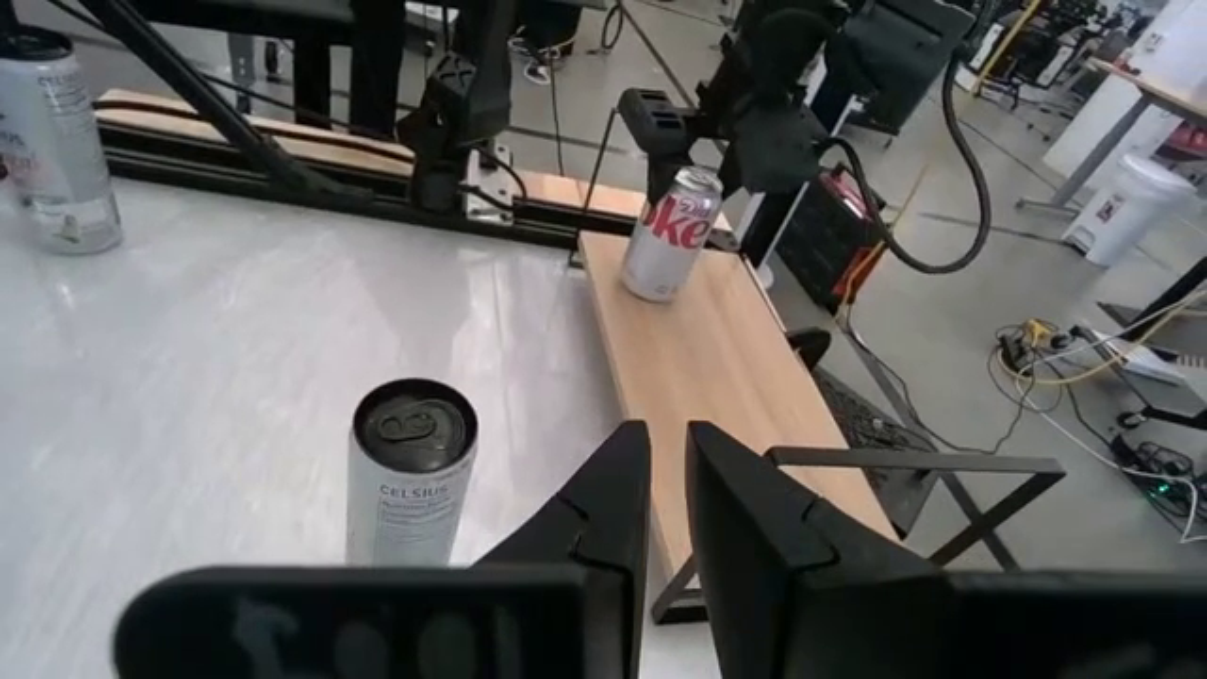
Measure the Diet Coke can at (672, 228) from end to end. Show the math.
Actual size: about 13.1 cm
Opposite edges: (639, 294), (703, 168)
Size in pixels = sqrt((703 - 639)^2 + (294 - 168)^2) = 141 px
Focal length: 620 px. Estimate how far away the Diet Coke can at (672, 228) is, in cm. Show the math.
Distance = focal length * actual size / size in pixels = 620 * 13.1 / 141 = 57.6 cm
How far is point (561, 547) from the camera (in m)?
0.063
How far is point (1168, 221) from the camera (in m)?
4.440
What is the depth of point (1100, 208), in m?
4.183
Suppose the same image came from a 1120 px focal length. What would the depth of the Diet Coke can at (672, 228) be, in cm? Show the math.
Distance = focal length * actual size / size in pixels = 1120 * 13.1 / 141 = 104.1 cm
